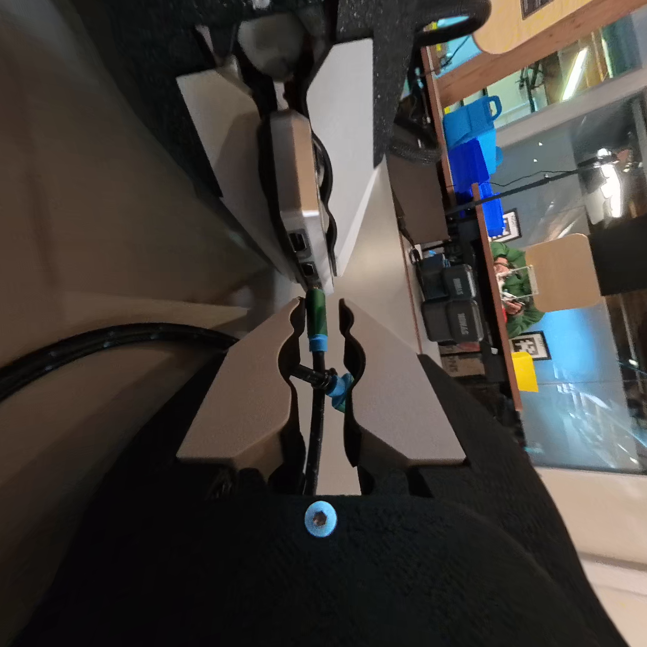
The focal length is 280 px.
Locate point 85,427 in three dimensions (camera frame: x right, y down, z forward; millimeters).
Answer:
(-69, 30, 82)

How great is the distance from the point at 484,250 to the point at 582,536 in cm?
375.8

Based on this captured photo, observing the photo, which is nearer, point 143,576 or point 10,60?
point 143,576

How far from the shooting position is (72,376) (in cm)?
8.1

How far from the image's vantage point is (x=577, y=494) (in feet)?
10.130

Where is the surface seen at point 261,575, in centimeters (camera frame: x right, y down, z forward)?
(-1.0, 3.9, 4.3)

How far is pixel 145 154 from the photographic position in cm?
11.1

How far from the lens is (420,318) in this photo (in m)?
0.503

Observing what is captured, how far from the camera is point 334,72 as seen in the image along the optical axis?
97 mm

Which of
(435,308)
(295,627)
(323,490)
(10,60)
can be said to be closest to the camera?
(295,627)

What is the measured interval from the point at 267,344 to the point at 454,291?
0.485 meters

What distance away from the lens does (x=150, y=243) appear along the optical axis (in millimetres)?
107

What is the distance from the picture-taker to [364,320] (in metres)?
0.114

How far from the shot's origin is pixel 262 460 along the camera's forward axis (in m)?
0.068

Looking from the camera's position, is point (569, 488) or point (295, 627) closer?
point (295, 627)

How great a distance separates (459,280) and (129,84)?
19.42 inches

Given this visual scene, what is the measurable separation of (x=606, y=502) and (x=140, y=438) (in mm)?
4609

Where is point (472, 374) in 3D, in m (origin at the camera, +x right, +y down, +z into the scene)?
(1.988, 0.673, 3.730)

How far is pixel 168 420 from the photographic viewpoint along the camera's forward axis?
2.86 inches

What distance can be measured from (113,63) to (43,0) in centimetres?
2.0

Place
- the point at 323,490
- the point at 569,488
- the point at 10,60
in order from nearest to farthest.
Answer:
1. the point at 10,60
2. the point at 323,490
3. the point at 569,488

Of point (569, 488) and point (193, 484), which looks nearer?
point (193, 484)

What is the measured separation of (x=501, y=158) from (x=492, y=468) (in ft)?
8.665
